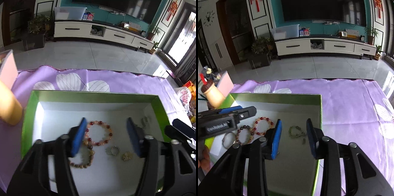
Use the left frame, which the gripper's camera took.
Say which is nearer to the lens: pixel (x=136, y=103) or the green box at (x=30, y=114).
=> The green box at (x=30, y=114) is nearer the lens.
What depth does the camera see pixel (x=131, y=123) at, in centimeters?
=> 10 cm.
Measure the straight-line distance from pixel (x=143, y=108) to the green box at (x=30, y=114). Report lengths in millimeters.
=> It's about 265 mm.
